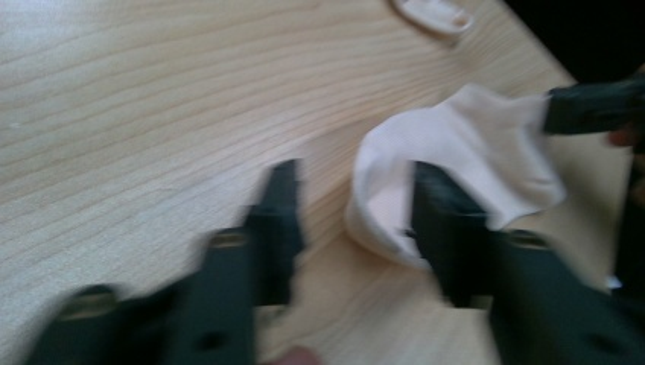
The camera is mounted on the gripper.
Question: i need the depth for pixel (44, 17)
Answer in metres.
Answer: About 0.117 metres from the camera.

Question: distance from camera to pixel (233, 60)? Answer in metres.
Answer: Looks like 0.151 metres.

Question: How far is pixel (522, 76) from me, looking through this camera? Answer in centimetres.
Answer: I'd say 33.0 centimetres.

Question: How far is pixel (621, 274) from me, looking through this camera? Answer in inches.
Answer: About 9.1 inches from the camera.

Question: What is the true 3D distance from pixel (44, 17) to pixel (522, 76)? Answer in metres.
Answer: approx 0.371 metres

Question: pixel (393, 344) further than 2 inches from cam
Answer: yes

